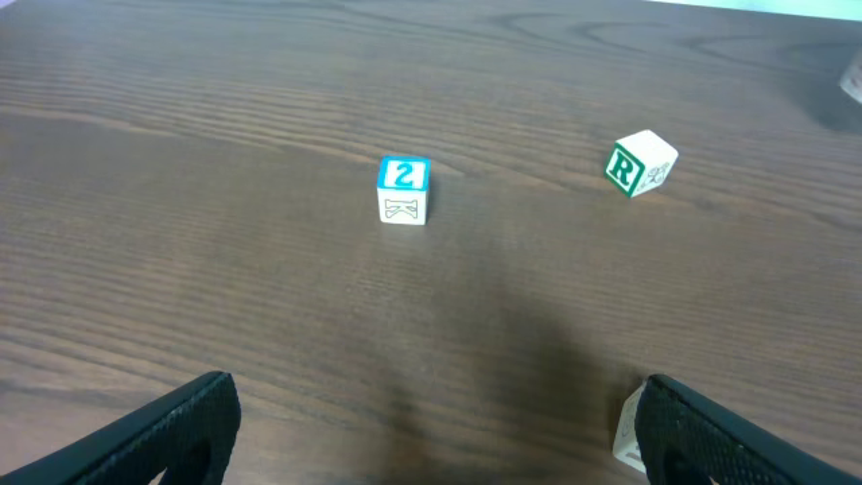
Using a camera frame where z increases straight out from the lens, is the z value of the cube located at (644, 155) smaller than that of the pale block located at (626, 450)?
(A) no (B) yes
-> (A) no
If this photo were flipped top-to-bottom, on which side of centre would the pale block located at (626, 450) be: right or left?
(A) left (B) right
-> (B) right
If the cube located at (644, 155) were slid sideways to the farther side edge of the photo, which edge would it reach, left or right?
(A) left (B) right
-> (A) left
If I rotate the picture 270 degrees clockwise, is the gripper below or above the pale block located at (626, 450)?
(A) above (B) below
-> (B) below
Pulled directly away from the camera, would the cube located at (644, 155) lead the way ahead of the pale block located at (626, 450)?
(A) no (B) yes
-> (B) yes
